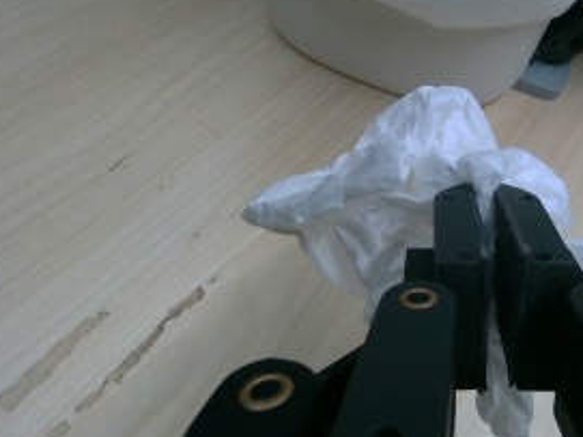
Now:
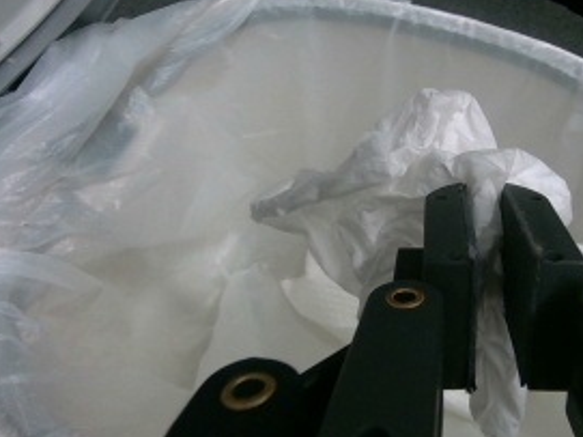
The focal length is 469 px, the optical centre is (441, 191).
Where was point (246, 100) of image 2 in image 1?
out of view
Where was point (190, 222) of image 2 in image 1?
out of view
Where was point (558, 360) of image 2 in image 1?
on the gripper
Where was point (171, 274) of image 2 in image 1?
out of view
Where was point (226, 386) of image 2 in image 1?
on the gripper
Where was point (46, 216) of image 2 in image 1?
out of view
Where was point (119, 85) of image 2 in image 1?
out of view
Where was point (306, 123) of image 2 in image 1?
out of view
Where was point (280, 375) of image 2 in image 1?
on the gripper
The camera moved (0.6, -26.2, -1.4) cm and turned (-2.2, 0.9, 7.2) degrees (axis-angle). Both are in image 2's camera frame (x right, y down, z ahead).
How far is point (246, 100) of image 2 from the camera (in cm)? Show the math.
In image 1: out of view, so can't triangulate
Estimated depth ≈ 20.4 cm
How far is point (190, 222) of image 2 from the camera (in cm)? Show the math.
In image 1: out of view, so can't triangulate
Estimated depth ≈ 19.0 cm
